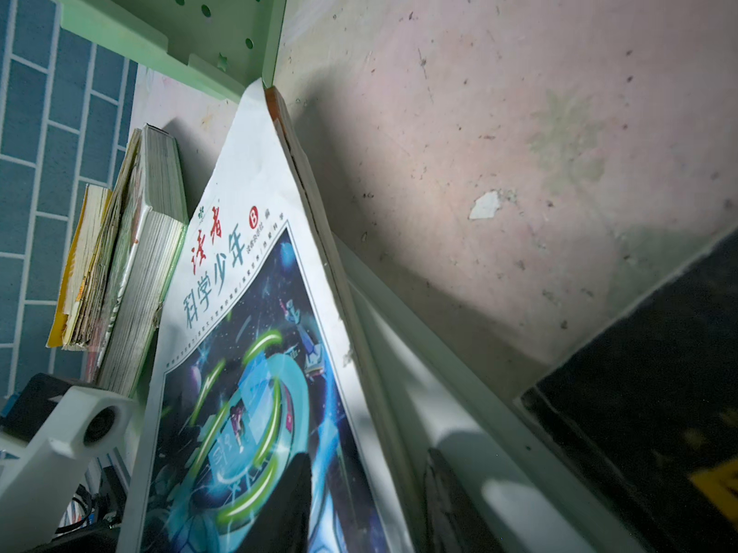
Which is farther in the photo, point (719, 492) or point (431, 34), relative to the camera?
point (431, 34)

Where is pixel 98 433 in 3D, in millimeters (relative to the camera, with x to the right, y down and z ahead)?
(-143, 77, 157)

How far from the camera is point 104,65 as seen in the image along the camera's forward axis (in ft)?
1.62

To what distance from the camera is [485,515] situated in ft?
0.26

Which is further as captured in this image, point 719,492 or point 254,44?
point 254,44

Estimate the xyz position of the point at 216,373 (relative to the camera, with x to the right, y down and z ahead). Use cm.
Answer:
(-8.4, 5.0, 16.8)

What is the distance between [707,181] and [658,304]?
39 millimetres

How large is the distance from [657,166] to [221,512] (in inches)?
8.09

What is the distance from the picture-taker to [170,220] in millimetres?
225

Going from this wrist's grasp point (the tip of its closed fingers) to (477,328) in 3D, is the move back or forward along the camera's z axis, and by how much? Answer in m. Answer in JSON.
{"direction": "forward", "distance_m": 0.028}

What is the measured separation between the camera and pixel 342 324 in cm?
10.2

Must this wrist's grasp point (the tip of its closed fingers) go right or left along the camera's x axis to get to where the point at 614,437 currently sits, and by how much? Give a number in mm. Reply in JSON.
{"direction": "right", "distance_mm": 66}

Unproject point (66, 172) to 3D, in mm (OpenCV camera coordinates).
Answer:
(-468, -150, 475)

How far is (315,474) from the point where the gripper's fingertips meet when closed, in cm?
2.1

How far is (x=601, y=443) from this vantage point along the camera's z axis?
0.267ft

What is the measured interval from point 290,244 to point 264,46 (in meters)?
0.18

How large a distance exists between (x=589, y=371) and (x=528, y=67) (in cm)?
10.2

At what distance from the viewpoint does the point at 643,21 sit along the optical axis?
10.0cm

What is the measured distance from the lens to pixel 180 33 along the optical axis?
18.8 centimetres

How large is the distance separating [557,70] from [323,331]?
0.388 feet

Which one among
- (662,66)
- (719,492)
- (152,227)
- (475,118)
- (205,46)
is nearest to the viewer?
(719,492)

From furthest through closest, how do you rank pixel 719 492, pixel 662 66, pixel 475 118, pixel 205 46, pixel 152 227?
pixel 152 227
pixel 205 46
pixel 475 118
pixel 662 66
pixel 719 492

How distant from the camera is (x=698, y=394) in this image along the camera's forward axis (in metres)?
0.07

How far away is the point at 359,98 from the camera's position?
0.17 m

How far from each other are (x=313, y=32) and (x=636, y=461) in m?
0.25

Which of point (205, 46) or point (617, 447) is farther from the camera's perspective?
point (205, 46)

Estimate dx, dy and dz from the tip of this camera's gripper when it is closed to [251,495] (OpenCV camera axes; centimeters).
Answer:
(-4.7, 3.3, 3.6)
